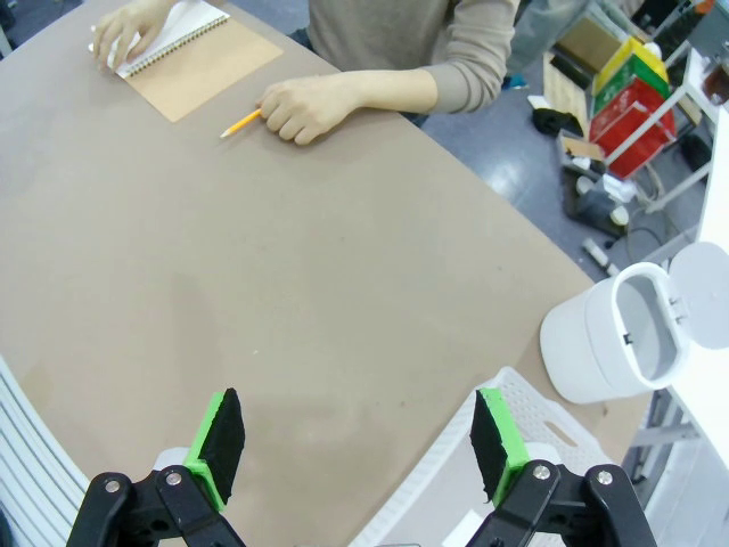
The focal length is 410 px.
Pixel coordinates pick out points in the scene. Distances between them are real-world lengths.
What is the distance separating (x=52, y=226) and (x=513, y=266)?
58.0 cm

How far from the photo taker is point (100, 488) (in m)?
0.077

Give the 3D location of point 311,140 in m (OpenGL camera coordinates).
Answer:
(-0.068, 0.183, -0.506)

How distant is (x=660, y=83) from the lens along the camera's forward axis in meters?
1.584

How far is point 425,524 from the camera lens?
37.8 centimetres

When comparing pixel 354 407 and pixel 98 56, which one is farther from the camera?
pixel 98 56

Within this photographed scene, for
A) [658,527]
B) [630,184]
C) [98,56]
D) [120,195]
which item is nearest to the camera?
[120,195]

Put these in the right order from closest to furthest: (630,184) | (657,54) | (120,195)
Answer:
(120,195), (630,184), (657,54)

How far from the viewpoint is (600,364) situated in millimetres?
371

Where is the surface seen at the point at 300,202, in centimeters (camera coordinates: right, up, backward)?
(-7.6, 9.5, -47.3)

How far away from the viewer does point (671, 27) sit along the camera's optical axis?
201.8 centimetres

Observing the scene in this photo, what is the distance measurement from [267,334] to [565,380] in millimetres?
337

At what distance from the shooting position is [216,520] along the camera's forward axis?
0.245ft

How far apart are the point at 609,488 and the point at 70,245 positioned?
20.65 inches

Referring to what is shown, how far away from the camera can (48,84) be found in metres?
0.462

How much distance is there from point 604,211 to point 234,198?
5.756 ft

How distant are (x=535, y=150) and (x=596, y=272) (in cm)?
64.8

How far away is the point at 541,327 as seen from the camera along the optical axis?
47.5cm

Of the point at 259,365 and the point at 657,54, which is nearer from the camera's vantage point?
the point at 259,365

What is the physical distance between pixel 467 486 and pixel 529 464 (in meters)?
0.359

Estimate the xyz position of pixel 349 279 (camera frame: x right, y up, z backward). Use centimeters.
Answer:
(-1.7, 0.4, -45.4)

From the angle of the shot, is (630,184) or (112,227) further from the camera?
(630,184)

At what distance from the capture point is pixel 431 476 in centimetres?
34.9
